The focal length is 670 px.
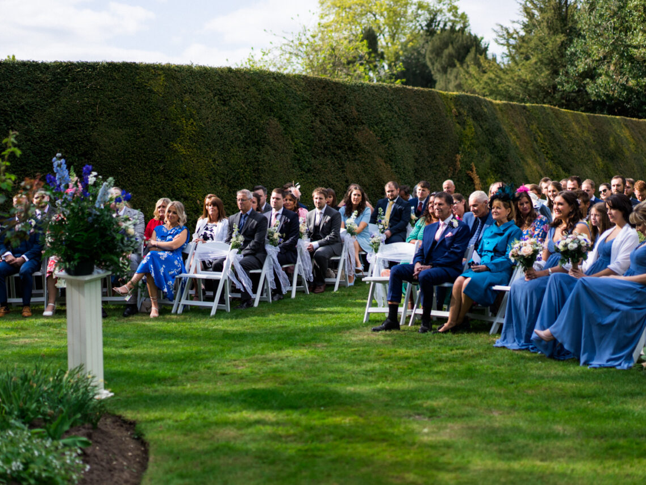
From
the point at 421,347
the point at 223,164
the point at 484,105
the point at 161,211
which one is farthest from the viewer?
the point at 484,105

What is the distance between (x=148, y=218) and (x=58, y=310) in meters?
2.98

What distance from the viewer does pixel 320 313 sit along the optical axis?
9141mm

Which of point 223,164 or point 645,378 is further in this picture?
point 223,164

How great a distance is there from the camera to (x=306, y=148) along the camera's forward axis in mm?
15382

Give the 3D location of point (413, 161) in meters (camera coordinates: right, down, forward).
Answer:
(2.51, -2.23, 18.57)

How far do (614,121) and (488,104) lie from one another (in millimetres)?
10585

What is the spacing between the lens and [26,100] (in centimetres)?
1136

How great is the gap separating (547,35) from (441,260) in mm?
32763

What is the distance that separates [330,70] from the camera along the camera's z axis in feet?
104

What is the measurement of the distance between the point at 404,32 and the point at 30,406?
4579cm

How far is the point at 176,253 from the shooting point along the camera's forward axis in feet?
31.0

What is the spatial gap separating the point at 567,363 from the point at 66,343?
5.20 m

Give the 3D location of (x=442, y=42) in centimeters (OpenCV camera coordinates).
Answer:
(819, -1373, 4610)

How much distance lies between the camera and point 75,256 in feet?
16.3

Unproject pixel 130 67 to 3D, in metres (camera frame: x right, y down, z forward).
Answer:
(-3.58, -3.24, 12.46)

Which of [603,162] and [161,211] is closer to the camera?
[161,211]

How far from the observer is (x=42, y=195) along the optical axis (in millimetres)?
4365

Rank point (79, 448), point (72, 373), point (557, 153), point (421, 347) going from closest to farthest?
point (79, 448)
point (72, 373)
point (421, 347)
point (557, 153)

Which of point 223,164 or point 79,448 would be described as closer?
point 79,448

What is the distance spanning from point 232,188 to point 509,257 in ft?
24.9

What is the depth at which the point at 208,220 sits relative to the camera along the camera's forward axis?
10.5m

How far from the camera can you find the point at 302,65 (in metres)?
31.8
